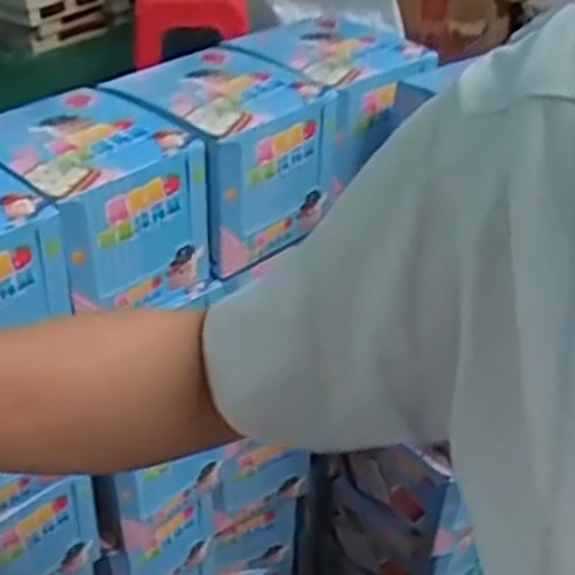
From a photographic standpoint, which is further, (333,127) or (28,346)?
(333,127)

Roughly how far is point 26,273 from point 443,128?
1.301 feet

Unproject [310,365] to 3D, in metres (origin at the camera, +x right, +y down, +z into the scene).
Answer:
(0.010, 0.034, 0.360)

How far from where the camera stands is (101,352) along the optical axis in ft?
1.255

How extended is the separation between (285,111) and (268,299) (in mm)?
420

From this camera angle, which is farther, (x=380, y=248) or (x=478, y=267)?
(x=380, y=248)

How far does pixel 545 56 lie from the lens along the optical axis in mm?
270

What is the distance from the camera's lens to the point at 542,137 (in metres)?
0.254

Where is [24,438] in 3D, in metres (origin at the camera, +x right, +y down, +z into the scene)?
(-0.116, 0.066, 0.359)

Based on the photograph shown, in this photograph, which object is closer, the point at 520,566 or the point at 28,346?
the point at 520,566

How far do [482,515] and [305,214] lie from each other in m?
0.518

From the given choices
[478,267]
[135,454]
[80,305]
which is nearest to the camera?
[478,267]

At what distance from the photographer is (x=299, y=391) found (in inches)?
14.60

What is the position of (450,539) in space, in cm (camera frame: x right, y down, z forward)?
(19.5, 30.1, 99.1)

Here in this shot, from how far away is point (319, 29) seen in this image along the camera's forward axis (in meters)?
0.977

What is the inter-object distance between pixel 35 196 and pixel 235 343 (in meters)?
0.291

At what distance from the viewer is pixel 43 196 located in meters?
0.614

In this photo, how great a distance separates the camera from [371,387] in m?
0.366

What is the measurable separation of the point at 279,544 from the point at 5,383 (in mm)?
827

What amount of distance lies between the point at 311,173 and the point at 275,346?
0.463m

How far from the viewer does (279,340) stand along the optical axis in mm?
363

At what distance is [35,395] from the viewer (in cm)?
35.6

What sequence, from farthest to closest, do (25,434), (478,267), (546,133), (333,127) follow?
(333,127), (25,434), (478,267), (546,133)
